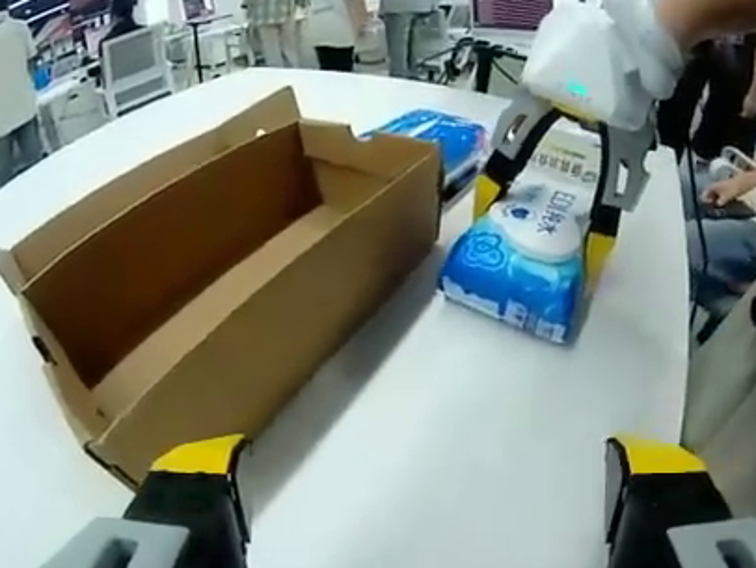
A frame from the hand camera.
To protect a centred gripper from the cardboard box at pixel [189, 293], on which side should a bumper pad go, right or left?
left
In a list sorted by increasing x-coordinate, would an object exactly at the image centre come after or before the cardboard box at pixel [189, 293]?
after
If the blue soft tissue pack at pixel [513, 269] swapped spots with whatever lies at the centre of the frame, would the blue soft tissue pack head left or right?
left
